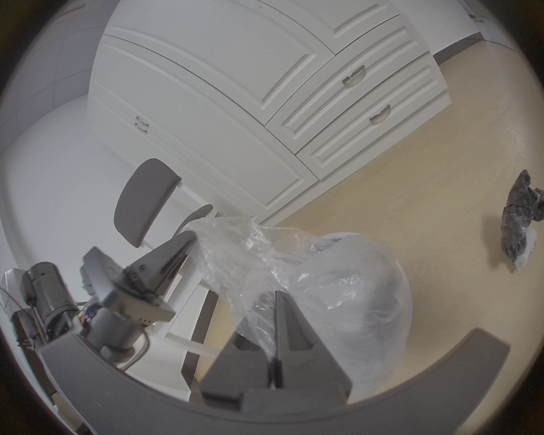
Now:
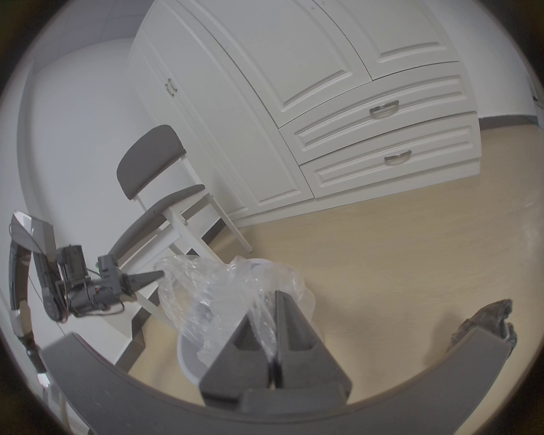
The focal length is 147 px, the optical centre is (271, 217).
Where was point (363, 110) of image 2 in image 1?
[336, 83]
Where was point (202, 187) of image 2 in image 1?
[210, 207]
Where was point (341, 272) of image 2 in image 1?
[379, 232]
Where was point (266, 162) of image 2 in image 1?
[261, 163]
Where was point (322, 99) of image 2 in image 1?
[296, 85]
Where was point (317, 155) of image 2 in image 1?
[309, 139]
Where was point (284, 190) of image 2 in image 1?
[287, 184]
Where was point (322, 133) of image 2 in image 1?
[307, 116]
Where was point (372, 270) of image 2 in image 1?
[406, 217]
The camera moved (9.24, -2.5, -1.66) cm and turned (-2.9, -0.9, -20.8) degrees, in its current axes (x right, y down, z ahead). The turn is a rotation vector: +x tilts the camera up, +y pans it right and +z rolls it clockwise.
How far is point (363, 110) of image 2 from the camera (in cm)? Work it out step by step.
In image 1: (336, 83)
Lens distortion: too large to triangulate
Estimated depth ~ 37.8 cm
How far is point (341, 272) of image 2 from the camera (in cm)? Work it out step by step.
In image 1: (379, 232)
Lens distortion: too large to triangulate
Estimated depth ~ 40.4 cm
